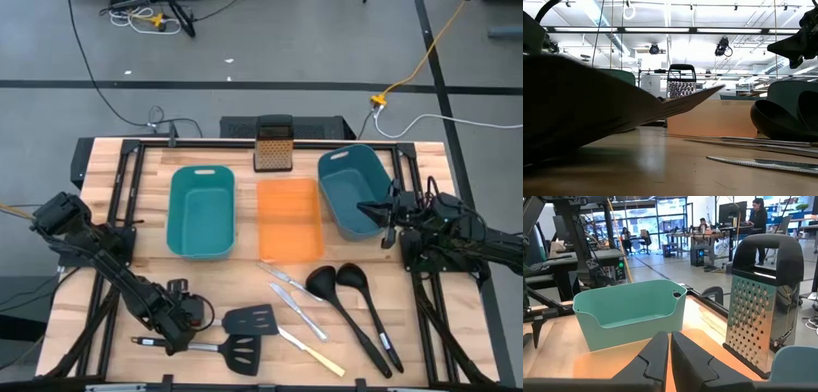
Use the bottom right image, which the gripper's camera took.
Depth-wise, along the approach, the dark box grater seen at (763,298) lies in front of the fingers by 22.6 centimetres.
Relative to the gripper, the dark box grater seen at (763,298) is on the right.
